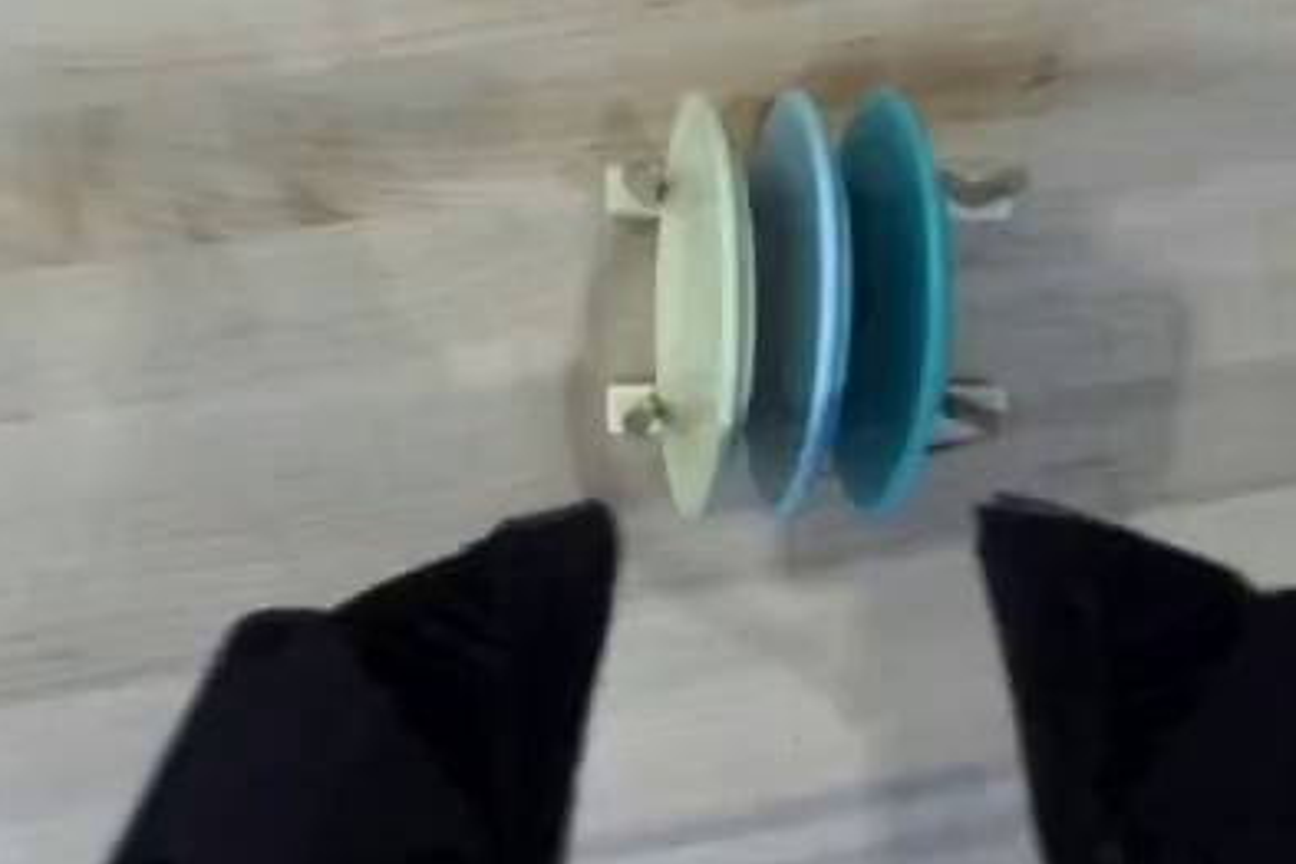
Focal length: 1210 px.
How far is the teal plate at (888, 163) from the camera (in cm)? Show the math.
Physical span ≈ 10.3 cm
Edges: (889, 513), (898, 97)
Span in pixels = √((898 - 889)² + (513 - 97)²) = 416 px
Depth = focal length · physical span / span in pixels = 1210 · 10.3 / 416 = 30.0 cm
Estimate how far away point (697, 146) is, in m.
0.303
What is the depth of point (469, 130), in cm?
37.8
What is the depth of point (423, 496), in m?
0.393
